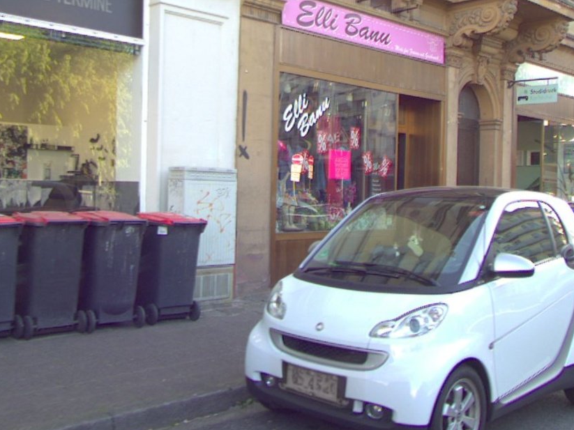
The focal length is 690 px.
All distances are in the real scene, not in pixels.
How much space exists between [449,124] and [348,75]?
2657mm

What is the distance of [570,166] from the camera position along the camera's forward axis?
16.6 meters

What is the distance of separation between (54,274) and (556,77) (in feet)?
38.9

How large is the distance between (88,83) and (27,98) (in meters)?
2.10

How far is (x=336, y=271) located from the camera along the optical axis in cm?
465

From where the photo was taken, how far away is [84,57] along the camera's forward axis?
1002 centimetres

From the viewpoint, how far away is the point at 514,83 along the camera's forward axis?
1320 cm

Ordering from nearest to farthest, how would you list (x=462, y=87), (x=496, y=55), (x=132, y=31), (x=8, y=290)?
(x=8, y=290), (x=132, y=31), (x=462, y=87), (x=496, y=55)

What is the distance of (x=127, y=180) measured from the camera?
7.87 metres

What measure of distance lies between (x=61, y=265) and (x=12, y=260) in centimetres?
46

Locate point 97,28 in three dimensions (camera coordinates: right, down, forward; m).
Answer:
(-2.03, -1.92, 7.15)

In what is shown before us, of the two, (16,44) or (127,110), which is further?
(16,44)

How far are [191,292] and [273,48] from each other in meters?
3.35

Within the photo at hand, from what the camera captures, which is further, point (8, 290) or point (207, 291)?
point (207, 291)

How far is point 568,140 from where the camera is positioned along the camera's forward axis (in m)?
16.7

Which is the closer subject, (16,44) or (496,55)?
(16,44)

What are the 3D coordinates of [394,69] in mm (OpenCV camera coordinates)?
(1578, -2098, 10509)

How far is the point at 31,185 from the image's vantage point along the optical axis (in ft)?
32.3

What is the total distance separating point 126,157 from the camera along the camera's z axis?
7886 mm

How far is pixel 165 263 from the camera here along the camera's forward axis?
6.70 meters

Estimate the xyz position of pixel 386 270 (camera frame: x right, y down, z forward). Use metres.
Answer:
(0.60, 0.33, 4.41)

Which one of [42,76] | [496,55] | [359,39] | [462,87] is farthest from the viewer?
[496,55]

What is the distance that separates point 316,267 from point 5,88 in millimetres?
8496
